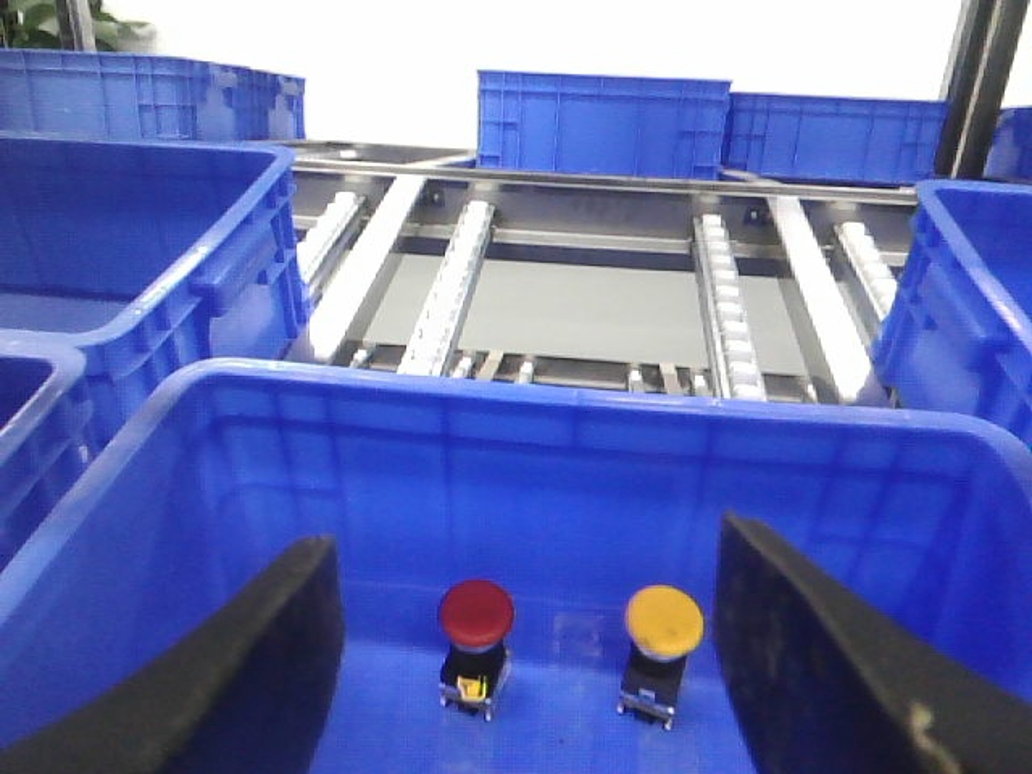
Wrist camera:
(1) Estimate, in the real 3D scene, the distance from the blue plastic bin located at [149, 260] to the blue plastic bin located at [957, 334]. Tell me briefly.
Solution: Straight line: 69.2 centimeters.
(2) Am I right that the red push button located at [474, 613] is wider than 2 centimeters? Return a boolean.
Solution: true
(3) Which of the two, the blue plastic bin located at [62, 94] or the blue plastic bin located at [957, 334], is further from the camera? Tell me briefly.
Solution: It would be the blue plastic bin located at [62, 94].
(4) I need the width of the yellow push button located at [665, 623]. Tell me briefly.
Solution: 3.8 centimeters wide.
